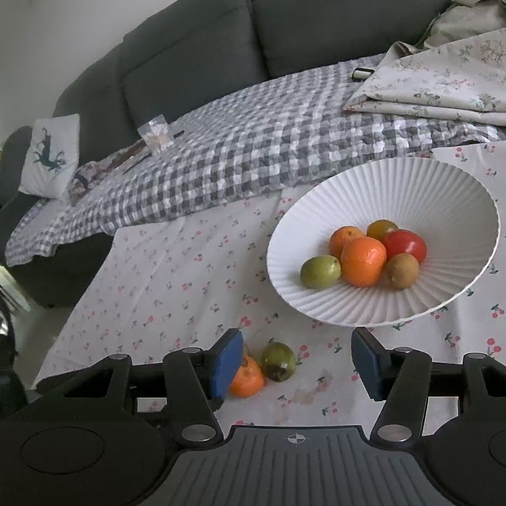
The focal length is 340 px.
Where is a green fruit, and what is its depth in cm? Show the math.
Position in the image: (320, 271)
Edge pixels: (300, 276), (340, 268)
Apparent span = √((340 - 300)² + (276 - 268)²) = 41 px
Actual span ≈ 3.5 cm
Depth = focal length × actual span / apparent span = 340 × 3.5 / 41 = 29.0 cm
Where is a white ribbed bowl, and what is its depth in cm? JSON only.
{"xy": [432, 199], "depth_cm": 31.4}
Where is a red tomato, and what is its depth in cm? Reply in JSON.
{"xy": [400, 241], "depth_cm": 27.3}
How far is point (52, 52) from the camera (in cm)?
111.3
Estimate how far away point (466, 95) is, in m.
0.381
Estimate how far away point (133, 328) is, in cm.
39.9
